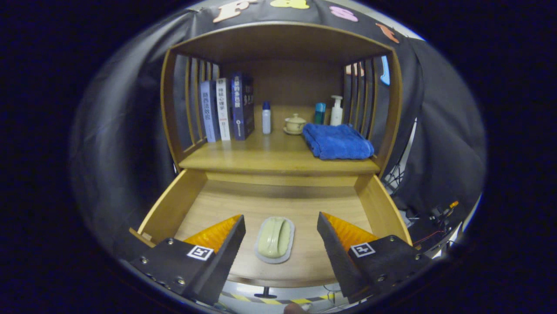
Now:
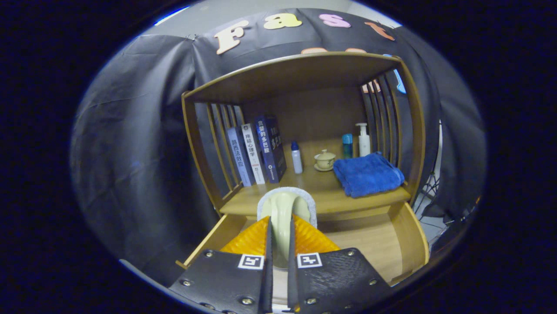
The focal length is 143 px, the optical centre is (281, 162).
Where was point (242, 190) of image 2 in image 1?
[205, 145]
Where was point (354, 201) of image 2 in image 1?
[323, 163]
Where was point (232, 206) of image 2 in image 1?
[192, 161]
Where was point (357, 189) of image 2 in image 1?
[327, 150]
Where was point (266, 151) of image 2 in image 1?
[237, 105]
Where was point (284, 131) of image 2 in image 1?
[258, 94]
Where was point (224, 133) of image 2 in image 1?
[197, 85]
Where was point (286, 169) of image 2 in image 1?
[254, 129]
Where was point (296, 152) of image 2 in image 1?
[267, 112]
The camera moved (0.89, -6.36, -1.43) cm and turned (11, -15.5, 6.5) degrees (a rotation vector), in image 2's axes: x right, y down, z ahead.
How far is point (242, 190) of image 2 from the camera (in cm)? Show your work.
In image 1: (205, 145)
Lens distortion: too large to triangulate
Depth ~ 48.7 cm
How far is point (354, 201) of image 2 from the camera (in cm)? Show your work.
In image 1: (323, 163)
Lens distortion: too large to triangulate
Depth ~ 30.7 cm
